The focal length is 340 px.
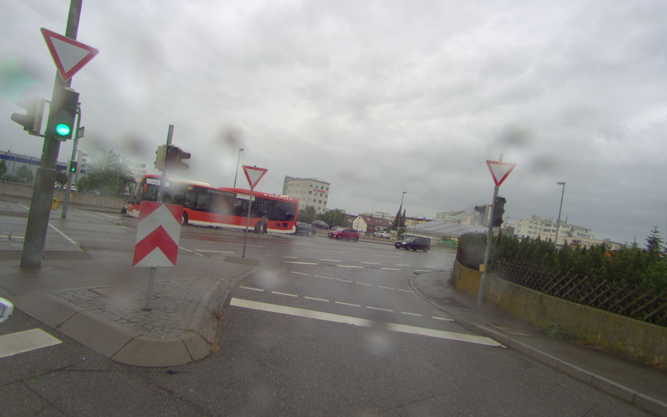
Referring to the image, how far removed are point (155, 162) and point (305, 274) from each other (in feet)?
17.1

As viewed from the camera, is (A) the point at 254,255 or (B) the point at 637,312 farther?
(A) the point at 254,255

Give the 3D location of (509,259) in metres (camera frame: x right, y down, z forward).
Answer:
(5.13, 1.19, 10.10)

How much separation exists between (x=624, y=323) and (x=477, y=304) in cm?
421

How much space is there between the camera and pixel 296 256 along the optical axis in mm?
15813

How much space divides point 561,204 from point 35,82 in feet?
113

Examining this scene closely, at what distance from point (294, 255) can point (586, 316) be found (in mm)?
11604

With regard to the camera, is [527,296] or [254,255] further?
[254,255]

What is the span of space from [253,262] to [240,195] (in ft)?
50.5

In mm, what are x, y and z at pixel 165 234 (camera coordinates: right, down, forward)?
(-2041, 197, 4135)

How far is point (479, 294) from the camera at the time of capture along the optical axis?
431 inches

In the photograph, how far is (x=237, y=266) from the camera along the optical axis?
34.2ft

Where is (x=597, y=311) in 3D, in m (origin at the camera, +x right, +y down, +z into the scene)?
(5.12, 1.76, 6.69)

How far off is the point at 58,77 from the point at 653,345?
36.4 feet

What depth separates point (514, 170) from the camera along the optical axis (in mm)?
9740

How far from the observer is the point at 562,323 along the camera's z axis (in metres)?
7.22

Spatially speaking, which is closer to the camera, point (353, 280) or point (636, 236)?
point (353, 280)

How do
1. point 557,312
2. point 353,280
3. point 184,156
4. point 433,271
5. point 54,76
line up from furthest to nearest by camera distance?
point 433,271 > point 353,280 > point 184,156 > point 557,312 > point 54,76

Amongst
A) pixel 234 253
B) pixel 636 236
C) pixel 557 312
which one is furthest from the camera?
pixel 636 236

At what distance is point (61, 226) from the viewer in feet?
44.3

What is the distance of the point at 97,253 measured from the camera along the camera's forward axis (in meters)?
8.76

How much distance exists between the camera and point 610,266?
6.83 metres

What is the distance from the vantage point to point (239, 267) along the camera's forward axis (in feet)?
33.2
